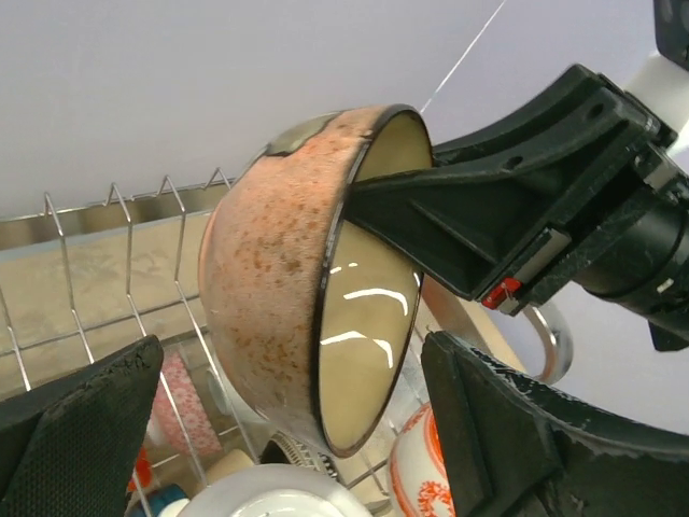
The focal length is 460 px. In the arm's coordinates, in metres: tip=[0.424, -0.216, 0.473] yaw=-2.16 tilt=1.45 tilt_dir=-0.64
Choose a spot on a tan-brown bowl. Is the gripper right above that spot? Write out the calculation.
Tan-brown bowl: pixel (293, 280)
Spot straight below the gripper: (163, 496)
Offset right in the picture ≈ -0.014 m (measured in the arm's xy plane; from this camera angle, the point appears right of the landing spot)
Offset up in the picture ≈ 0.000 m
Picture right, in the arm's axes = (cos(yaw), sin(yaw)) = (cos(-2.16), sin(-2.16)) = (-0.556, -0.831)
Picture up, in the arm's axes = (-sin(yaw), cos(yaw)) = (0.831, -0.556)
Move = offset right × picture right + offset up × picture up = -0.014 × (-0.556, -0.831) + 0.000 × (0.831, -0.556) = (0.008, 0.012) m
Target = tip + move = (0.424, -0.216) + (0.008, 0.012) = (0.432, -0.204) m
Length of the move = √(0.008² + 0.012²) = 0.014 m
Lined up (within 0.02 m)? 0.014 < 0.02, so yes
